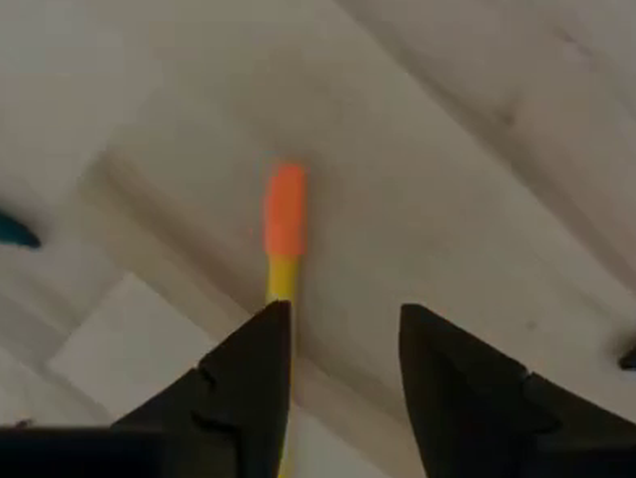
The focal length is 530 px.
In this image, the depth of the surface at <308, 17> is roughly 5.3 inches.
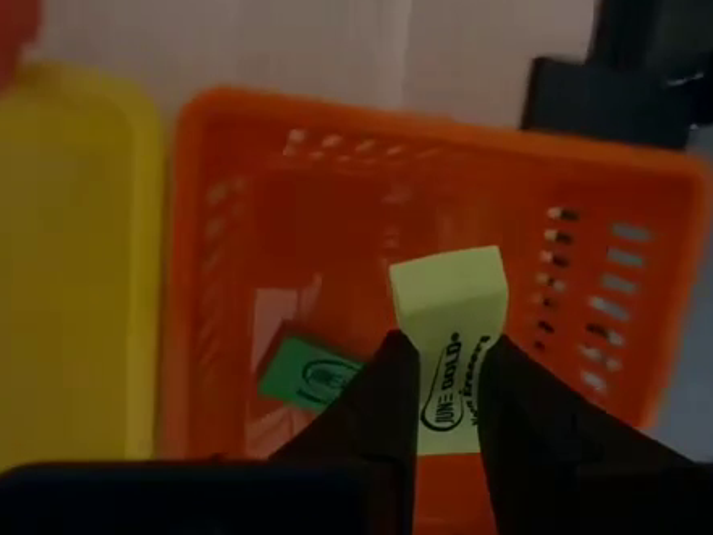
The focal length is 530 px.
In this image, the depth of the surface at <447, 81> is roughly 6.2 inches.
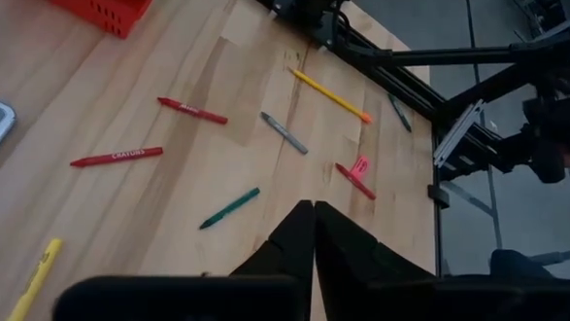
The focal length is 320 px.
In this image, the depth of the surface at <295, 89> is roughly 19.9 inches.
